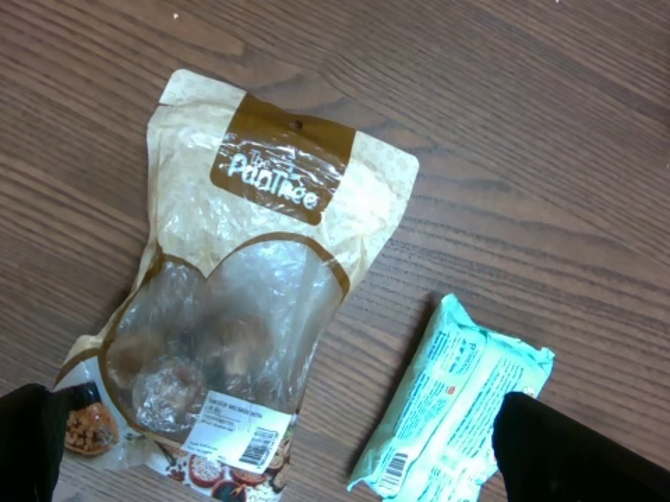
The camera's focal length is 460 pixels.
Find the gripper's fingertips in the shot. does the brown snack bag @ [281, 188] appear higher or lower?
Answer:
higher
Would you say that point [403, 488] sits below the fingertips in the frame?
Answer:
yes
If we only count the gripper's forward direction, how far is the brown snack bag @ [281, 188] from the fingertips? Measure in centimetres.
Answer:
17.1
